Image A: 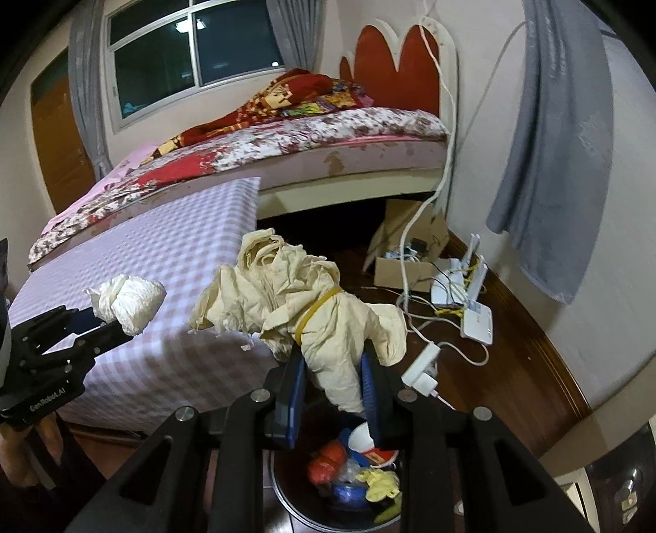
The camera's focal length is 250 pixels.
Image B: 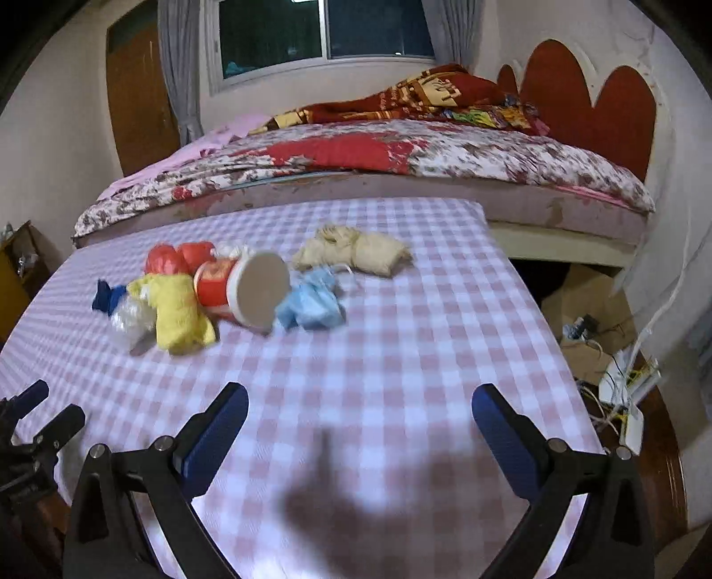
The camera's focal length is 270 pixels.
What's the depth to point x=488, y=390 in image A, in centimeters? 53.9 cm
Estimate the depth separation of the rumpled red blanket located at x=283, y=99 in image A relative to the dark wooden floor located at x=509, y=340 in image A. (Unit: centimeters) 49.7 cm
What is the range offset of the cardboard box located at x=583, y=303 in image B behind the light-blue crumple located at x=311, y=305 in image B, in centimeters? 47.7 cm
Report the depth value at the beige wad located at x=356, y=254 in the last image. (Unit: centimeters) 27.7 cm
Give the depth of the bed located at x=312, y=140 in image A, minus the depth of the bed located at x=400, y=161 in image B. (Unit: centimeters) 19.3 cm
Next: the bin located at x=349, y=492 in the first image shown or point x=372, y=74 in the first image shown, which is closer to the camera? the bin located at x=349, y=492 in the first image shown
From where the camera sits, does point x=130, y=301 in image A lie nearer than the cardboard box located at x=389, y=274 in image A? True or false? true
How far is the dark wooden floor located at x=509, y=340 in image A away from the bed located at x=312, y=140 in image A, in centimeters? 86.9 cm
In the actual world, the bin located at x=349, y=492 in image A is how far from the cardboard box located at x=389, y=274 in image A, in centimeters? 65.4 cm
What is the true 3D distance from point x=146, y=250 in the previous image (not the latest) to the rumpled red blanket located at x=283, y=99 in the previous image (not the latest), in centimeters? 123.3 cm
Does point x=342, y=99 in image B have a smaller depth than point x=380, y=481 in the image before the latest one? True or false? false
